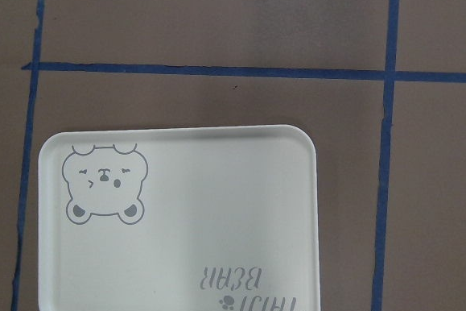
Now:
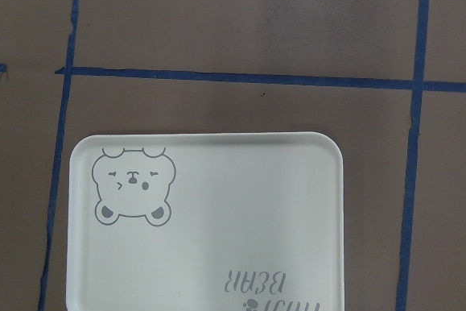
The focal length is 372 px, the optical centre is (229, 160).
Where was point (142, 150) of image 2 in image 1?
[113, 146]
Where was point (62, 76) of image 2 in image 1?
[29, 71]
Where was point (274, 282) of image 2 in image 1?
[250, 278]
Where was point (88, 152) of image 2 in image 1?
[58, 150]
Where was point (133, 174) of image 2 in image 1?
[104, 171]
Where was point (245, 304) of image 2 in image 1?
[221, 301]
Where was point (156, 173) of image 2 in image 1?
[128, 170]
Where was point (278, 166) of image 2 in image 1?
[252, 160]
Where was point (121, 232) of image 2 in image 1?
[94, 231]
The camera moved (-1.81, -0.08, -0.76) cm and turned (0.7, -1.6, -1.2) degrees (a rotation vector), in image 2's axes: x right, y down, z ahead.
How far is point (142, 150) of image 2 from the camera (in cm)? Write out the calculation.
In image 1: (113, 146)
Lens distortion: small
Corrected for the turn = (113, 146) rotated by (-0.7, 1.6, 1.2) degrees = (125, 148)
Shift in x = 125 − 142 = -17 px
Pixels from centre = 125 − 229 = -104 px
Depth = (focal length × move right − pixels from centre × move ahead) ÷ shift = (372 × (-1.81) − (-104) × (-0.76)) ÷ (-17) = (-673.32 − 79.04) ÷ (-17) = -752.36 ÷ (-17) = 44.3 cm
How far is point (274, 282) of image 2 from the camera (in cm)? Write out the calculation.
In image 1: (250, 278)
Lens distortion: small
Corrected for the turn = (250, 278) rotated by (-0.7, 1.6, 1.2) degrees = (258, 284)
Shift in x = 258 − 274 = -16 px
Pixels from centre = 258 − 229 = 29 px
Depth = (focal length × move right − pixels from centre × move ahead) ÷ shift = (372 × (-1.81) − 29 × (-0.76)) ÷ (-16) = (-673.32 − (-22.04)) ÷ (-16) = -651.28 ÷ (-16) = 40.7 cm
